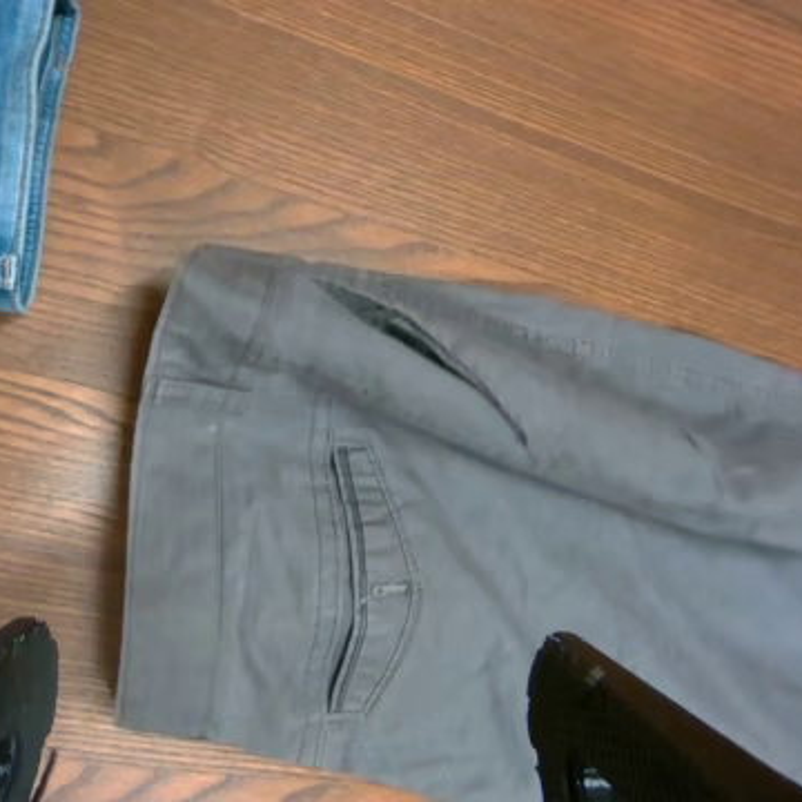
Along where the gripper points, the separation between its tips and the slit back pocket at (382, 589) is 20 cm.
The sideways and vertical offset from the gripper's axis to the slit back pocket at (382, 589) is 4 cm right and 16 cm down.
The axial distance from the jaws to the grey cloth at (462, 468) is 25 cm.
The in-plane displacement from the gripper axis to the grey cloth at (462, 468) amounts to 8 cm right and 12 cm down.
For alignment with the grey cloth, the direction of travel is right.
